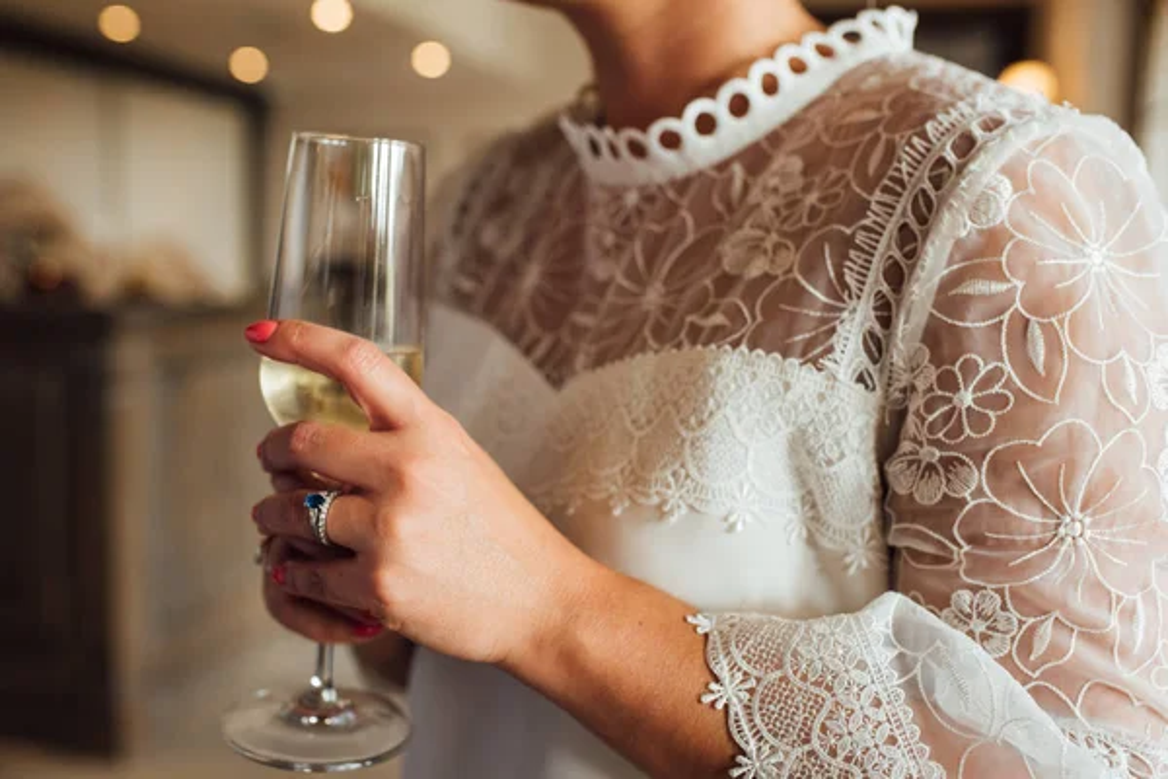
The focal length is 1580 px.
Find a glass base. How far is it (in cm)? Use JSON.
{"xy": [318, 729], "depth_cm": 58.1}
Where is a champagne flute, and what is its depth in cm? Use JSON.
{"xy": [365, 302], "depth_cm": 52.0}
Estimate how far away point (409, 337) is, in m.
0.529
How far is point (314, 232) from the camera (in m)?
0.520
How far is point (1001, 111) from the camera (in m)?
0.514
